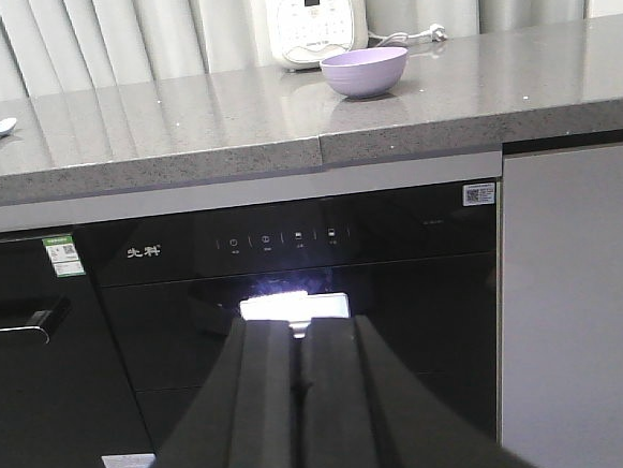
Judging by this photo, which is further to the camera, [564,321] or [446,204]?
[564,321]

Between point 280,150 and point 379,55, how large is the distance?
293 millimetres

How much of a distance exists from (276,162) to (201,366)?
383mm

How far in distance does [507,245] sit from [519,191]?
0.08 meters

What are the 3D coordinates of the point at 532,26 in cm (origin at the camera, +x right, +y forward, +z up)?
(50.0, 121.2, 47.1)

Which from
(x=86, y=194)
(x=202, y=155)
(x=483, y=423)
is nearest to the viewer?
(x=202, y=155)

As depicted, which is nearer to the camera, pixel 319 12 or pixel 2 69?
pixel 319 12

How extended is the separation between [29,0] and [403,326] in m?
1.14

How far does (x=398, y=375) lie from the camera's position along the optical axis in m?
0.09

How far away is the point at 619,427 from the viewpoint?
2.821ft

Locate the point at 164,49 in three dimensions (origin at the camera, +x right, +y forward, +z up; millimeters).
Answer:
(-359, 1284, 451)

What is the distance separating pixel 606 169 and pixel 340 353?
69.1 centimetres

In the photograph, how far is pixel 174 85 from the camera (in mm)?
1192

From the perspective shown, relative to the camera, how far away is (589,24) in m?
1.11

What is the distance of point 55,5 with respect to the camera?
1.23m

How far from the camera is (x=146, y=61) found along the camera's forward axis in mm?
1289

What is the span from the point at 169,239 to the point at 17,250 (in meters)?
0.23

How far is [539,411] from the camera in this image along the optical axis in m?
0.85

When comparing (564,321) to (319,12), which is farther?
(319,12)

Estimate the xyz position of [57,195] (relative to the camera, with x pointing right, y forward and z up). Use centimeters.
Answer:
(-35.6, 74.1, 5.4)

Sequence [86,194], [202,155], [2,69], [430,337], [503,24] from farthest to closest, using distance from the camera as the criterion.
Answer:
[2,69] → [503,24] → [430,337] → [86,194] → [202,155]

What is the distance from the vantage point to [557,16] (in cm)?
120.4

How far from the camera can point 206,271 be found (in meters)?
0.79
